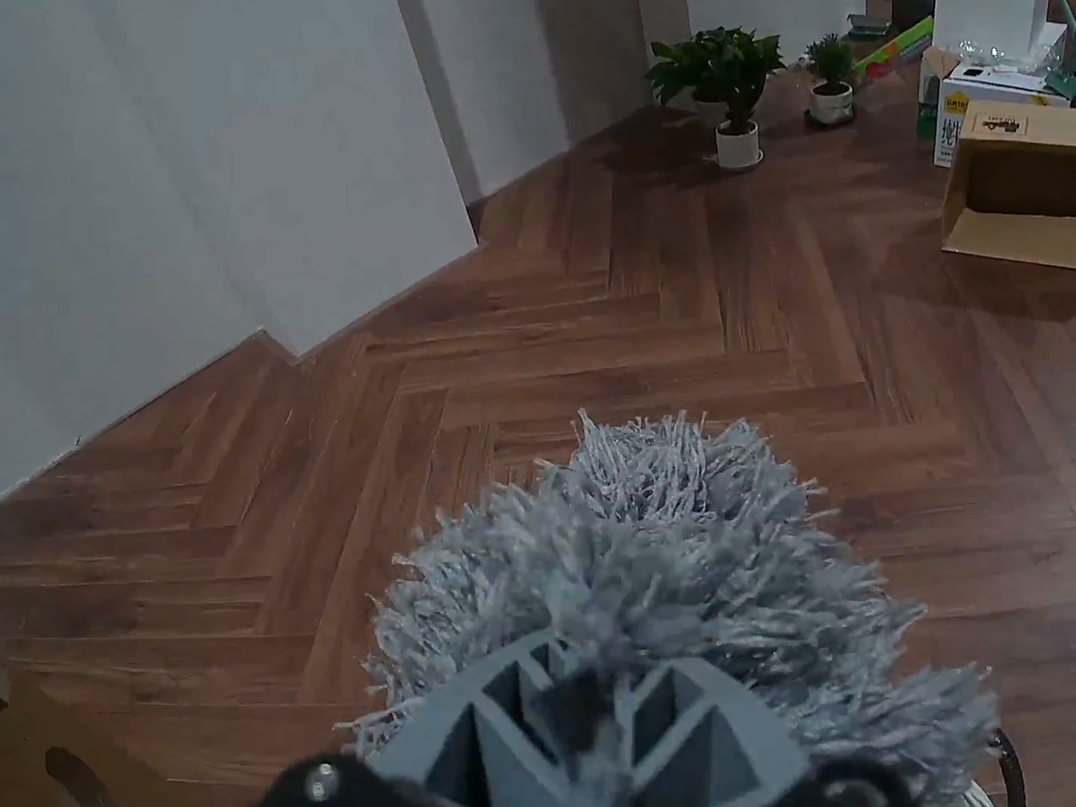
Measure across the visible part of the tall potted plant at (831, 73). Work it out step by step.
Physical size ≈ 21.9 cm
Opposite edges: (830, 34), (833, 124)
Size in pixels = √((833 - 830)² + (124 - 34)²) = 90 px
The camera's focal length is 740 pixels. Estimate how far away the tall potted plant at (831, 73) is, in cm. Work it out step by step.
Depth = focal length · physical size / size in pixels = 740 · 21.9 / 90 = 180.1 cm
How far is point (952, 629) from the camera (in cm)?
86.2
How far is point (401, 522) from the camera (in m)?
1.15
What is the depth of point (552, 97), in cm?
194.7
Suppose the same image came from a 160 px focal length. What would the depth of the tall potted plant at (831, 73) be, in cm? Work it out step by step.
Depth = focal length · physical size / size in pixels = 160 · 21.9 / 90 = 38.9 cm
